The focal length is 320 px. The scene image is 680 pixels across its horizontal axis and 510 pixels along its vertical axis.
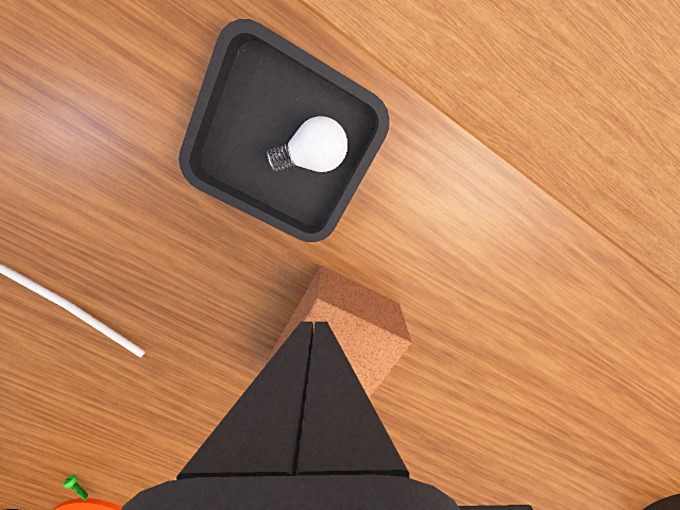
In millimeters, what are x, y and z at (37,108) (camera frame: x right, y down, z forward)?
(-164, -79, 175)

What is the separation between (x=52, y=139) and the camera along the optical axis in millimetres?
181

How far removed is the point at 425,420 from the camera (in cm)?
26.5

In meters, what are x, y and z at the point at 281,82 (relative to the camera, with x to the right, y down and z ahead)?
(-0.031, -0.090, 0.167)

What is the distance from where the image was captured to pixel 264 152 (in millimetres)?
181

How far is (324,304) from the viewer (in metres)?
0.172

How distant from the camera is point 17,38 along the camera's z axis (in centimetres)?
16.3

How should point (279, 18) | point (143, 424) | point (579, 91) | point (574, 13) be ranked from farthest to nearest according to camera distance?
point (579, 91)
point (574, 13)
point (143, 424)
point (279, 18)

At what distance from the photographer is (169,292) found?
219mm

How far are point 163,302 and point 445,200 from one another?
19.9cm

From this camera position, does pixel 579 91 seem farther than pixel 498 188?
Yes

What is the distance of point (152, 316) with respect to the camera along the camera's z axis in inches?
8.91

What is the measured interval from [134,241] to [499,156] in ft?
0.748

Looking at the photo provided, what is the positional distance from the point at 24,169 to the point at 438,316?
0.271 m

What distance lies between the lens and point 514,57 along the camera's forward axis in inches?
33.24

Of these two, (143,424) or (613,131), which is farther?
(613,131)

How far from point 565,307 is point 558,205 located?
2.99 inches
